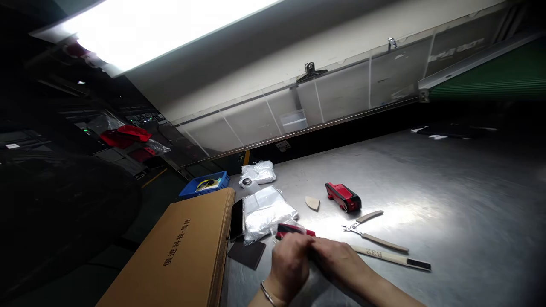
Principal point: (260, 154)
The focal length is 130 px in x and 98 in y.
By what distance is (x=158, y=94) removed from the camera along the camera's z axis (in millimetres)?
606

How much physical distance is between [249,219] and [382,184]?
49.0 cm

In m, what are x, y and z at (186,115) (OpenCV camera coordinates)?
(-0.344, -0.245, 0.628)

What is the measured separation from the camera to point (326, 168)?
2.063ft

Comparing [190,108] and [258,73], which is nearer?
[258,73]

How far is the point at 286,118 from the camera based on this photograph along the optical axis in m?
0.647

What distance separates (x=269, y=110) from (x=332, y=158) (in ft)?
1.454

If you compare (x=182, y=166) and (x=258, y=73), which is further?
(x=182, y=166)

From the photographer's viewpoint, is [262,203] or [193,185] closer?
[262,203]

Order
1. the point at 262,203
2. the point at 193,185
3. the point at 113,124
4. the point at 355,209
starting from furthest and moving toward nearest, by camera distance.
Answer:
the point at 193,185 → the point at 113,124 → the point at 262,203 → the point at 355,209

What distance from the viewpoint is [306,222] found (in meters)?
0.419

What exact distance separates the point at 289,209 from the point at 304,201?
0.244 ft

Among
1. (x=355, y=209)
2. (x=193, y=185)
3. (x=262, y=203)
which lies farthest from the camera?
(x=193, y=185)

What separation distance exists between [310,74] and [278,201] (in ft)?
2.187

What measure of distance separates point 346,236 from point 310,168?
37.3 cm

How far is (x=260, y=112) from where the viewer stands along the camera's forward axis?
0.630 meters

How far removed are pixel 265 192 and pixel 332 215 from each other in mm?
252

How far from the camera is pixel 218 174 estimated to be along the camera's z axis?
81.8 cm

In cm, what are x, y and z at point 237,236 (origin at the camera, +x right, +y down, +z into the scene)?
(-7.1, 34.4, 42.6)

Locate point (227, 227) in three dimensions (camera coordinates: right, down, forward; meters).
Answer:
(-0.114, 0.341, 0.476)

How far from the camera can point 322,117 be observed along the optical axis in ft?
2.164

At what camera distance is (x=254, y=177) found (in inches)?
26.04

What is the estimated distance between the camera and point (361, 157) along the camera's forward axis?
2.051 feet
